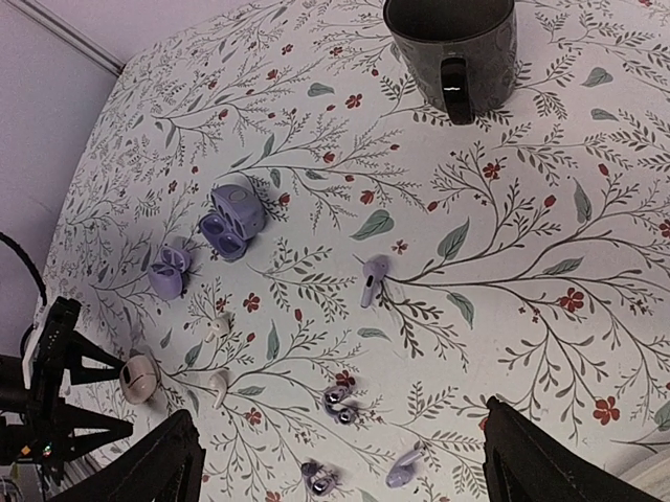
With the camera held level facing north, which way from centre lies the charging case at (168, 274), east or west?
west
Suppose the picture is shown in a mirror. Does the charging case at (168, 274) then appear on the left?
no
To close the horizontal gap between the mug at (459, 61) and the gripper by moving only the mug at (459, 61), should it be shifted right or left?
left
